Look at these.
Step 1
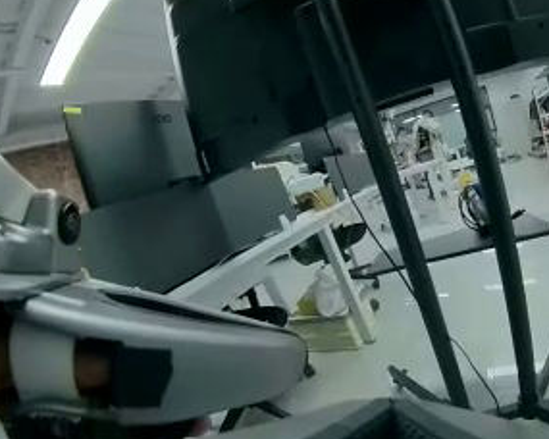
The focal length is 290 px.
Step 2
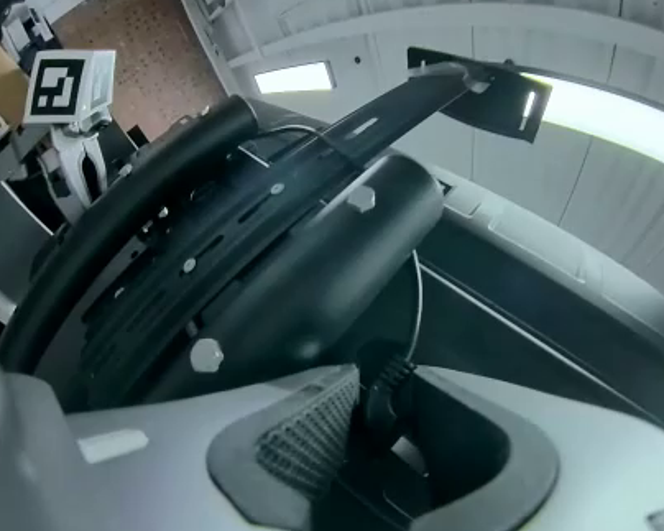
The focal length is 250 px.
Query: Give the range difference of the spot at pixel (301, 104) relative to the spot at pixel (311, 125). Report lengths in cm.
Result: 194.8
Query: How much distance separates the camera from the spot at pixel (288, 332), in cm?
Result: 9.7
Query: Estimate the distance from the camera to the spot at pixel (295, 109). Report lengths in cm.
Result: 254.8
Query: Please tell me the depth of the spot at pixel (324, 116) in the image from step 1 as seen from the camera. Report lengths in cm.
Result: 66.8
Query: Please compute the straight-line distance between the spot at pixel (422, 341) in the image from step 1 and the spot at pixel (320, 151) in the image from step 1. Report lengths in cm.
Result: 115.7
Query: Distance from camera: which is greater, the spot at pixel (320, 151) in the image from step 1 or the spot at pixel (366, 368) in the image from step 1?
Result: spot at pixel (320, 151) in the image from step 1
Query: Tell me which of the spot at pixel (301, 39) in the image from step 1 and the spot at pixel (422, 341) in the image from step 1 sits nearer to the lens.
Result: spot at pixel (301, 39) in the image from step 1
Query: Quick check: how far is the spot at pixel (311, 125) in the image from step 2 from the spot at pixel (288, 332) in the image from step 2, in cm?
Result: 45.7
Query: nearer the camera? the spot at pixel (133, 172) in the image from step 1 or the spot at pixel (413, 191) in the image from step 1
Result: spot at pixel (133, 172) in the image from step 1
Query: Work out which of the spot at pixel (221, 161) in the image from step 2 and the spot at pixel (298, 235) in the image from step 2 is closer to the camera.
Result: spot at pixel (298, 235) in the image from step 2
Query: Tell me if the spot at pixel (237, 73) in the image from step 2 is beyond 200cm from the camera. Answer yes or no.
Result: Yes.
